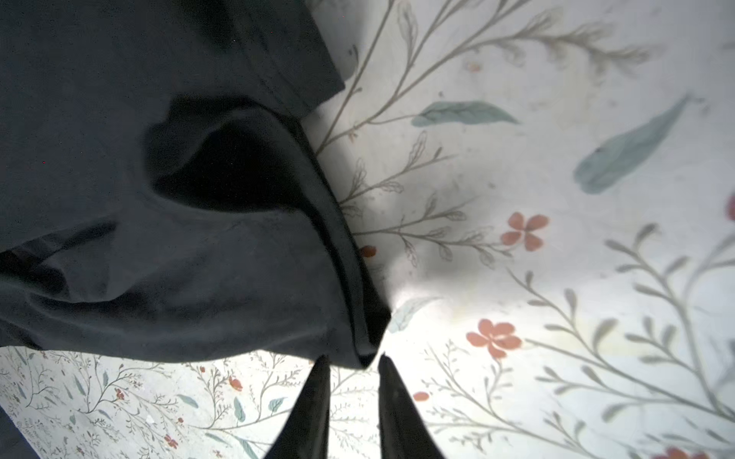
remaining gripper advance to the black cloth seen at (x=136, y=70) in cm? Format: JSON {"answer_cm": 6.2}
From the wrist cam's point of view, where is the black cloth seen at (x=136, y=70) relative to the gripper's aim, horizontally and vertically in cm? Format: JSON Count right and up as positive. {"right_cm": -8.9, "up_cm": 9.2}
